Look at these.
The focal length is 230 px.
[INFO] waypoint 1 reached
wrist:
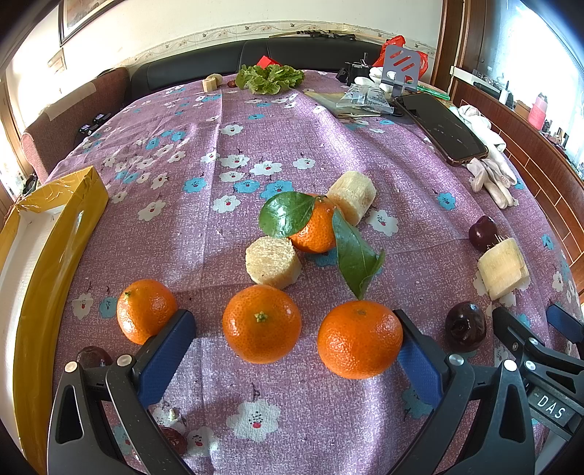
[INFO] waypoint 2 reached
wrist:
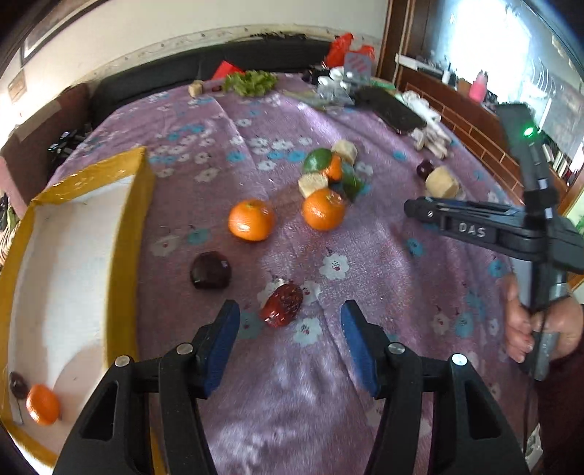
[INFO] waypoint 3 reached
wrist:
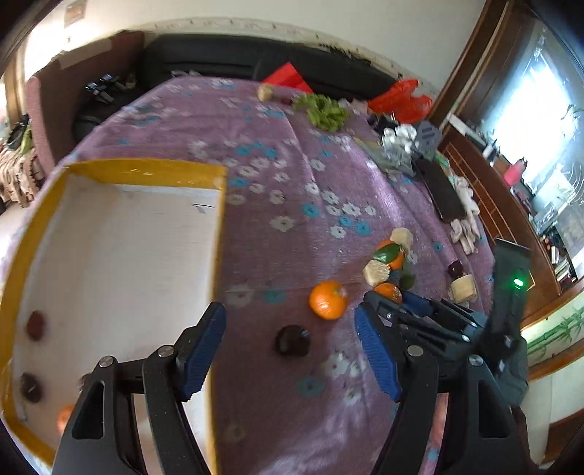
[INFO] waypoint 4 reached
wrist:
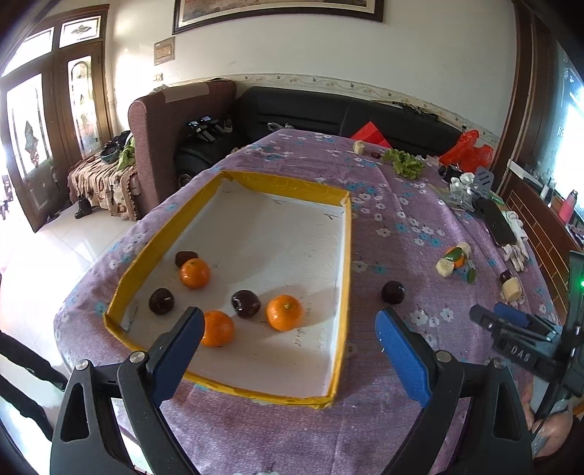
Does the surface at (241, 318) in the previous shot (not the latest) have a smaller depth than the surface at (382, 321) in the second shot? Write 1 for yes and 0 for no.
0
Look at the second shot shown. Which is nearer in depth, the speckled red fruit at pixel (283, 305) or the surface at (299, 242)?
speckled red fruit at pixel (283, 305)
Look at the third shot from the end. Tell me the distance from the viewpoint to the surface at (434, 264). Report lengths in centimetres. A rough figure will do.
18
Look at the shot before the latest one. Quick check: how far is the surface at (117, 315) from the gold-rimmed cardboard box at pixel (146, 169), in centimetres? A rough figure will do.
16
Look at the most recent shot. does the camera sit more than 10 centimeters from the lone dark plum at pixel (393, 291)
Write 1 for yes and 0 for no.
1
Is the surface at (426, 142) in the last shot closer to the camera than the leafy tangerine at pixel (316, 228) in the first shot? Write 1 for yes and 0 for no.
0
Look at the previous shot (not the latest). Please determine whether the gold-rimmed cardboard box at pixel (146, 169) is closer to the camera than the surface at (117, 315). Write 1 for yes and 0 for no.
0
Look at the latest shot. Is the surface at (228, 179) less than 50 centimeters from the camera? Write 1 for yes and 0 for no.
1
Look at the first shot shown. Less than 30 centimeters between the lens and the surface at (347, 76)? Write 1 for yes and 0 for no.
0
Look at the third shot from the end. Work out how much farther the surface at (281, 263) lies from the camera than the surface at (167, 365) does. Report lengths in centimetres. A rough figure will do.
11
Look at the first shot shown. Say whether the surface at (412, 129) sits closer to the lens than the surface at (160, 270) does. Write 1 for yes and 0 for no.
0
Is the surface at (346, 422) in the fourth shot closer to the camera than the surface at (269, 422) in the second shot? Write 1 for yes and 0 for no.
0
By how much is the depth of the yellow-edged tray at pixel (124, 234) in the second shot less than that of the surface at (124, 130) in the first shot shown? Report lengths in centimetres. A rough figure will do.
16
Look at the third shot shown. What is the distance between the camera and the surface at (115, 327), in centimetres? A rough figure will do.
14
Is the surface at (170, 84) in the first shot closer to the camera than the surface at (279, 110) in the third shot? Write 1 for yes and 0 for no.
0
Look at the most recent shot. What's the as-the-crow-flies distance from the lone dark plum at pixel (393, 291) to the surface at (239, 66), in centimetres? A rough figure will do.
207
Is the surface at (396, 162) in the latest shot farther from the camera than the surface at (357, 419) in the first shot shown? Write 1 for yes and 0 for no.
1
